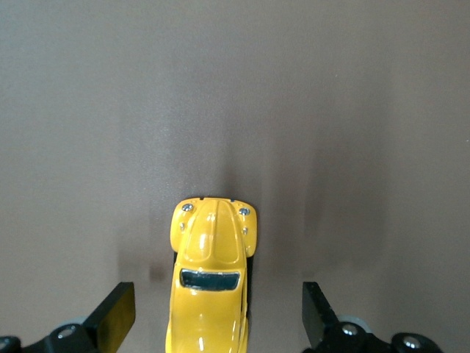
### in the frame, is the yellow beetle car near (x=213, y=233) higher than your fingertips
Yes

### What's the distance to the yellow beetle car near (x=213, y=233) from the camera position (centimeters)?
Approx. 14.4 centimeters

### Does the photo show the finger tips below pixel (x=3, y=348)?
No

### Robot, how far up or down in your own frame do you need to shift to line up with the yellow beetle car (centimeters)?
3.7 centimeters up

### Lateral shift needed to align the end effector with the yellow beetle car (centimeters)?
0.2 centimeters left

